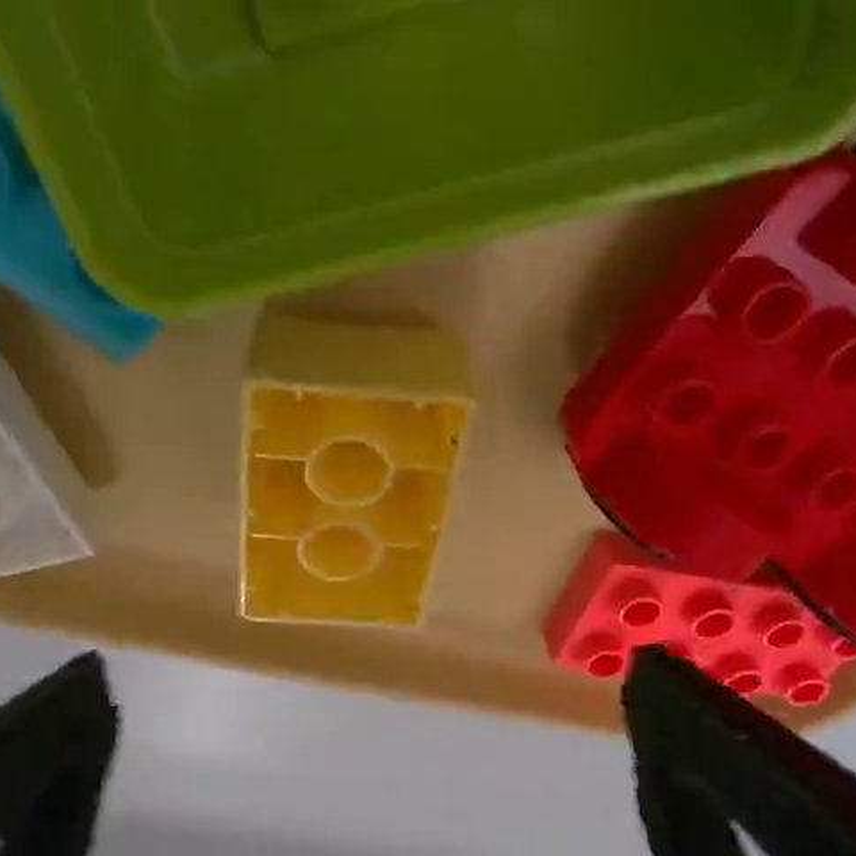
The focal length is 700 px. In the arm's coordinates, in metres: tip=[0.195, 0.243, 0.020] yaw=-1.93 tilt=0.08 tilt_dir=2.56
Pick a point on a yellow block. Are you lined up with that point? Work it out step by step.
Yellow block: at (343, 507)
Where the gripper would land: (373, 575)
Error right in the image ≈ -0.004 m
Error up in the image ≈ 0.013 m
Image right, in the arm's axes = (cos(yaw), sin(yaw)) = (cos(-1.93), sin(-1.93)) = (-0.352, -0.936)
Image up, in the arm's axes = (-sin(yaw), cos(yaw)) = (0.936, -0.352)
Move = error right × image right + error up × image up = -0.004 × (-0.352, -0.936) + 0.013 × (0.936, -0.352) = (0.014, -0.001) m
Goal = tip + move = (0.195, 0.243) + (0.014, -0.001) = (0.209, 0.242) m
Distance to move = √(0.014² + (-0.001)²) = 0.014 m
Lined up (within 0.02 m)? 0.014 < 0.02, so yes
